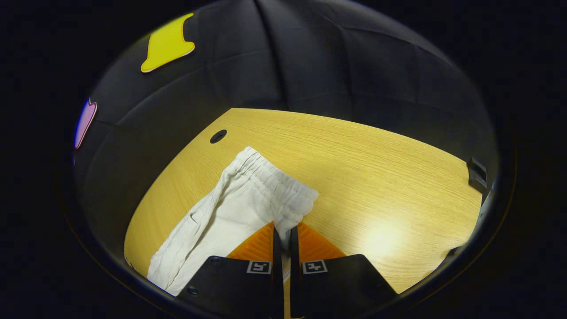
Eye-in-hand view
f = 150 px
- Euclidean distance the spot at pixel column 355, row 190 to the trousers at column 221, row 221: 174 millimetres.
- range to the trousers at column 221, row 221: 156 millimetres.
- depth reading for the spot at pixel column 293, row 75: 447 millimetres.
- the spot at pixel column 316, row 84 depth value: 470 millimetres.
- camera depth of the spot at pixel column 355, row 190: 155 millimetres.
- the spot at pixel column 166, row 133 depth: 315 millimetres.
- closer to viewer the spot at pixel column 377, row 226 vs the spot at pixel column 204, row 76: The spot at pixel column 377, row 226.
